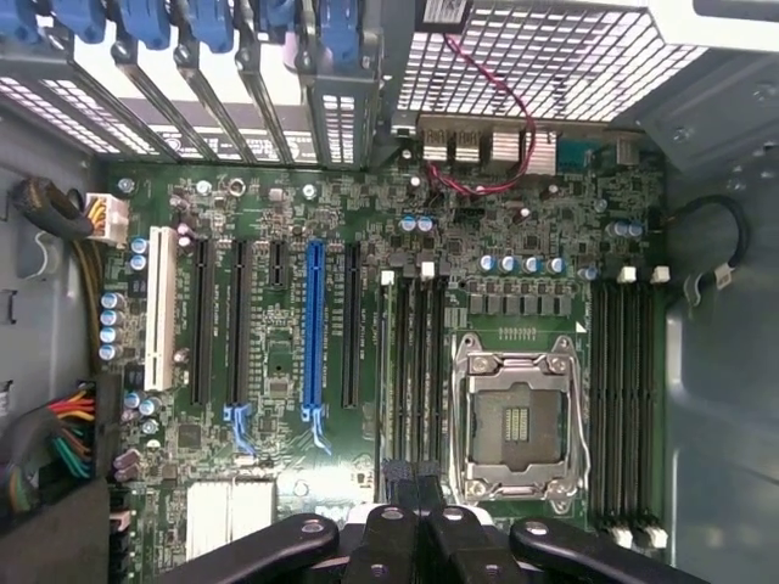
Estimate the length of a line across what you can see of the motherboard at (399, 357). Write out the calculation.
Actual span ~ 26.7 cm
Edges: (120, 373), (592, 346)
Span in the image = sqrt((592 - 120)**2 + (373 - 346)**2) = 473 px
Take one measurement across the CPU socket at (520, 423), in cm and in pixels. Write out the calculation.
Actual span ~ 8.3 cm
Edges: (518, 498), (522, 353)
Span in the image = sqrt((522 - 518)**2 + (498 - 353)**2) = 145 px
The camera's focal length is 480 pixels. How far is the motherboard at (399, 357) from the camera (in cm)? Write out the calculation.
Distance from the camera = focal length * actual span / span in the image = 480 * 26.7 / 473 = 27.1 cm
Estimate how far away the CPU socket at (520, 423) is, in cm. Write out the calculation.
Distance from the camera = focal length * actual span / span in the image = 480 * 8.3 / 145 = 27.5 cm
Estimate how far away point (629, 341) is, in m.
0.280
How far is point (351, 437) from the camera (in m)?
0.269
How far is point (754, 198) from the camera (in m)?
0.226
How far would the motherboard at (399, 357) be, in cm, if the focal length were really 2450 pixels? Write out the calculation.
Distance from the camera = focal length * actual span / span in the image = 2450 * 26.7 / 473 = 138.3 cm
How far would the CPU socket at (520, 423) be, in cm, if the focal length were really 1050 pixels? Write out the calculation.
Distance from the camera = focal length * actual span / span in the image = 1050 * 8.3 / 145 = 60.1 cm
